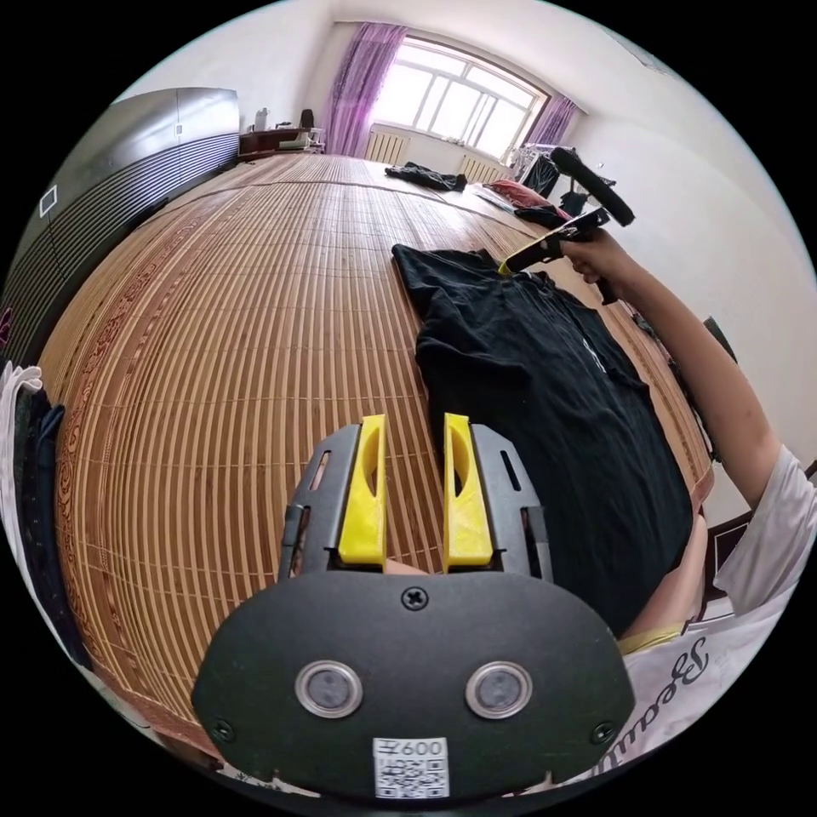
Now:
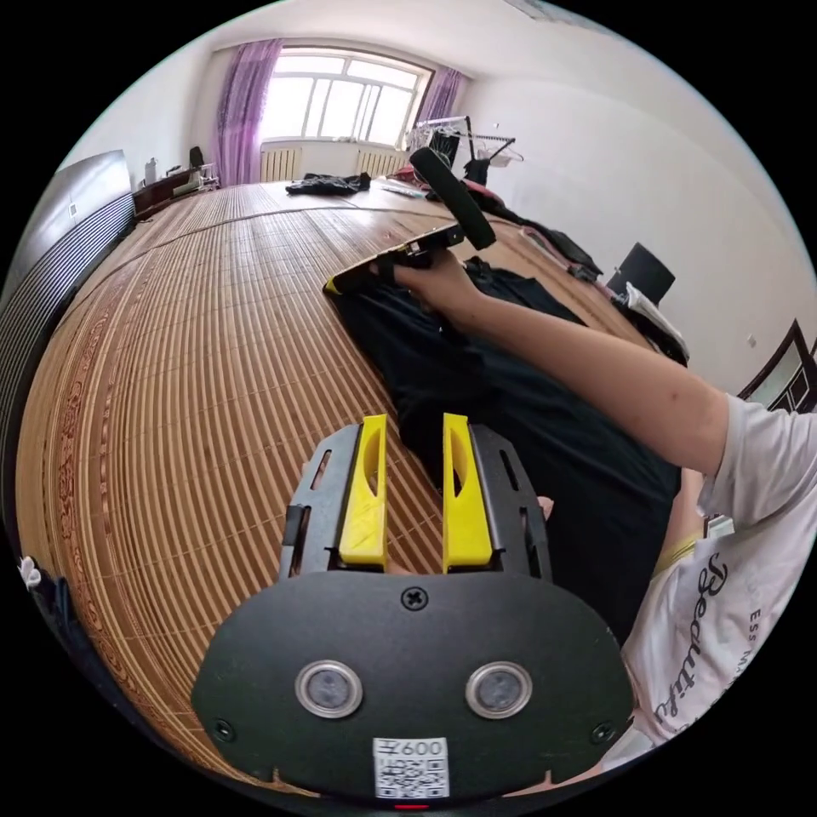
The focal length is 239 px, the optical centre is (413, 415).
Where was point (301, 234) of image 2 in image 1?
[387, 209]
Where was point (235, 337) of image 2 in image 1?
[303, 268]
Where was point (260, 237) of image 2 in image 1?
[350, 201]
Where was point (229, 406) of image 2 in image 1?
[278, 312]
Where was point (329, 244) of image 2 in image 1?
[411, 226]
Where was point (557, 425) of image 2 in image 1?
[571, 437]
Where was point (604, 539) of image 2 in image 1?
[585, 570]
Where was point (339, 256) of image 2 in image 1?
[416, 239]
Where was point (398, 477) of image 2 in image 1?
[397, 411]
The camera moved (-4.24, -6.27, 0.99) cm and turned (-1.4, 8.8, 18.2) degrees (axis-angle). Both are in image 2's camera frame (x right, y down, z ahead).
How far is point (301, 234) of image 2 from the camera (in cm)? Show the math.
Same point in image 1: (387, 209)
Lens distortion: too large to triangulate
Depth ~ 49.3 cm
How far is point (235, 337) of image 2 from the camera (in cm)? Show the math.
Same point in image 1: (303, 268)
Lens distortion: too large to triangulate
Depth ~ 27.8 cm
